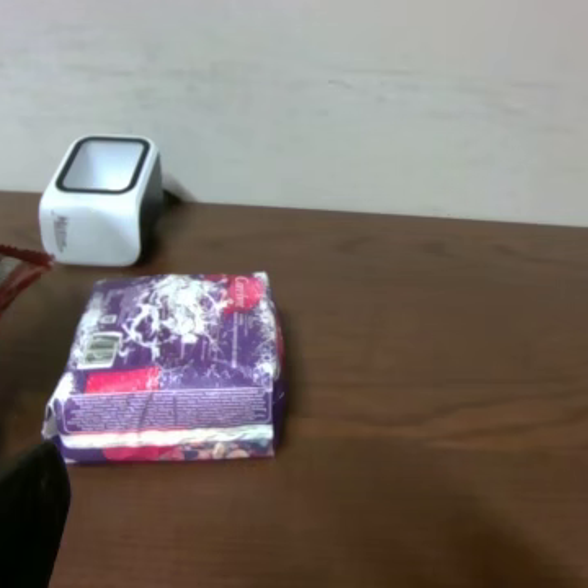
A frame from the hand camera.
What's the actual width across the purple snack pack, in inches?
4.4 inches

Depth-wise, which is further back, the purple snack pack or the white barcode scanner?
The white barcode scanner

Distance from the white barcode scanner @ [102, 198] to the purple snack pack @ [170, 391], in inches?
10.0 inches

